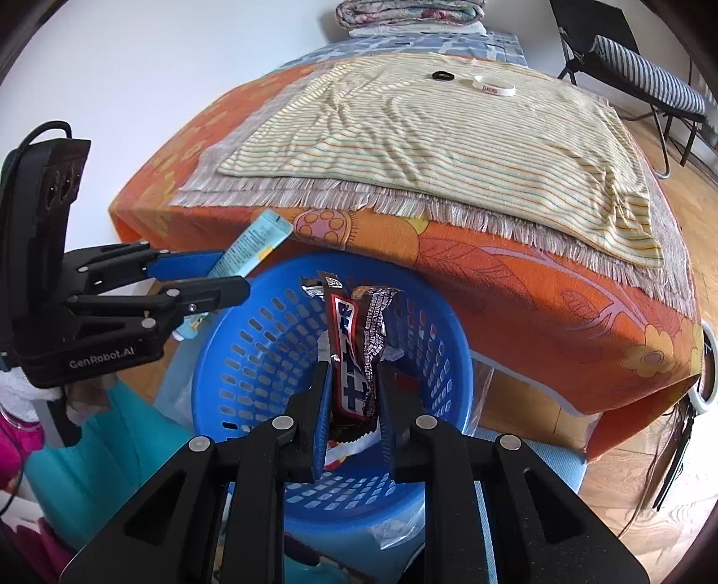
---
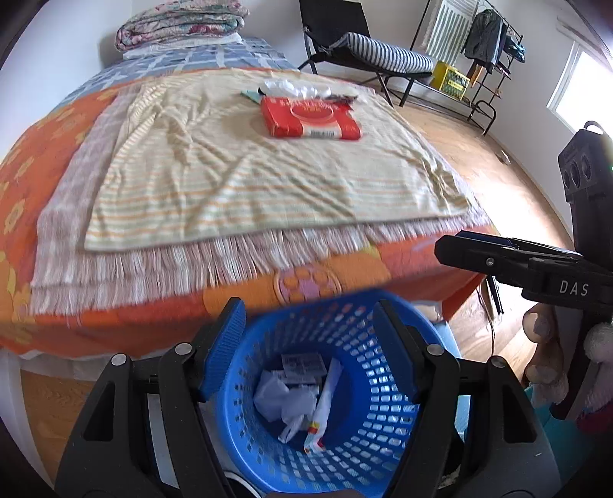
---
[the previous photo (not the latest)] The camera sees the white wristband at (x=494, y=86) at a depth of 0.26 meters.
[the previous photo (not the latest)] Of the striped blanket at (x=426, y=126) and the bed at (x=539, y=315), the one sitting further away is the striped blanket.
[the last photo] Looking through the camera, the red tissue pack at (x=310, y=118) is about 0.29 meters away.
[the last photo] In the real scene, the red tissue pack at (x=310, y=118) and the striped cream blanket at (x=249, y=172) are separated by 0.13 meters, point to point.
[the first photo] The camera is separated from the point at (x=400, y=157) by 0.23 meters.
